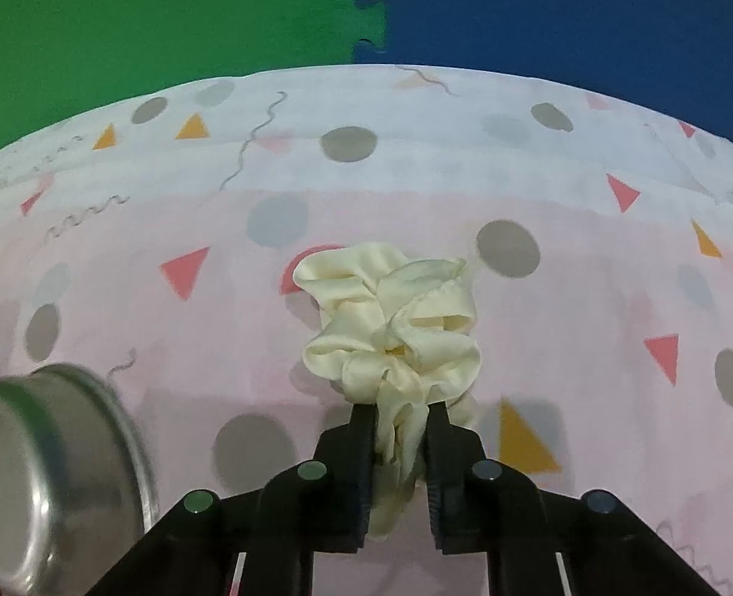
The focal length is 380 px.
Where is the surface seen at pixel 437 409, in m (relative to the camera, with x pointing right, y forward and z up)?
(0.019, 0.099, -0.031)

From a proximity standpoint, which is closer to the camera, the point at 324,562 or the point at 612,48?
the point at 324,562

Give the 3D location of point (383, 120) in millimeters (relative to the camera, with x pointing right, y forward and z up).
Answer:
(9, 203, 104)

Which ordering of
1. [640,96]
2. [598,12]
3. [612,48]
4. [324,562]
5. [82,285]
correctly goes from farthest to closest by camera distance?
[640,96] → [612,48] → [598,12] → [82,285] → [324,562]

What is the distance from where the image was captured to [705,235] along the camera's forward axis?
169 mm

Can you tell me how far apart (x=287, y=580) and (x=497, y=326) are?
0.121m

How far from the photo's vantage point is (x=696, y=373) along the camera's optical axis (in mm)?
127

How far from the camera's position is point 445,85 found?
8.74 inches

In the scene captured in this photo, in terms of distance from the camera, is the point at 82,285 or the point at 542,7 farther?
the point at 542,7

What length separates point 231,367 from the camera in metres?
0.136

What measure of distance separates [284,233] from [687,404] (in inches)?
8.07

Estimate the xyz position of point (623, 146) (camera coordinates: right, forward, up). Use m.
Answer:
(0.177, 0.202, 0.109)

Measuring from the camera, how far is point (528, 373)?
0.133 m

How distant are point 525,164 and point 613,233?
6.2 cm

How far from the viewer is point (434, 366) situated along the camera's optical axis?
0.104 metres

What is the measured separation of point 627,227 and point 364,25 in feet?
0.745

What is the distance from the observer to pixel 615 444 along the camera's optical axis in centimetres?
11.6

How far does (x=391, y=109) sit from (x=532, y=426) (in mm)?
190

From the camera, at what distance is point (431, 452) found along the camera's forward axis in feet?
0.270

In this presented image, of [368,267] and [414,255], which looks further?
[414,255]

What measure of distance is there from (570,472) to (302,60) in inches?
12.08

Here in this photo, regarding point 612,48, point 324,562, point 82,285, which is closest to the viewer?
point 324,562

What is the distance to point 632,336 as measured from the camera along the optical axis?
0.138 meters
